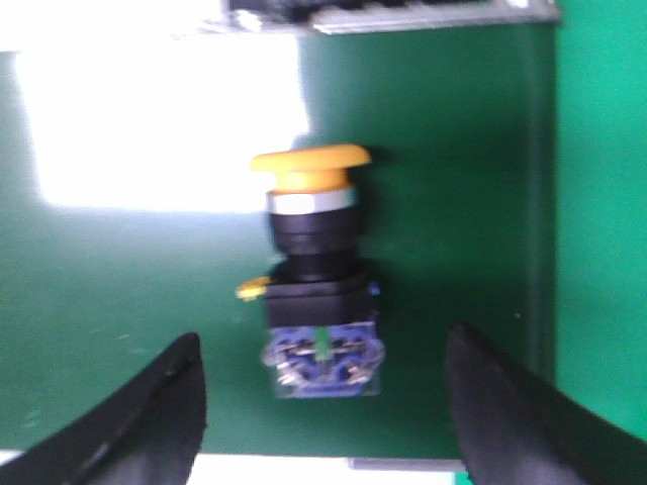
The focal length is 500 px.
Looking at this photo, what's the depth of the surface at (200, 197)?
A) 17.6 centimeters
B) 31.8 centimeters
A) 17.6 centimeters
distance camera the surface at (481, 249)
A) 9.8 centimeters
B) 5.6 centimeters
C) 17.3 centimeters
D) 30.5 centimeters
C) 17.3 centimeters
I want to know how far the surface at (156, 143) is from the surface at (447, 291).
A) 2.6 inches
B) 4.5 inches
B) 4.5 inches
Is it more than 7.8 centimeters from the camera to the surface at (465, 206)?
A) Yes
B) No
A) Yes
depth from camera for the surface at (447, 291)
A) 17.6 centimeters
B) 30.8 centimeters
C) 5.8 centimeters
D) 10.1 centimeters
A) 17.6 centimeters
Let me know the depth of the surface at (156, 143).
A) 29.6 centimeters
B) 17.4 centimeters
B) 17.4 centimeters
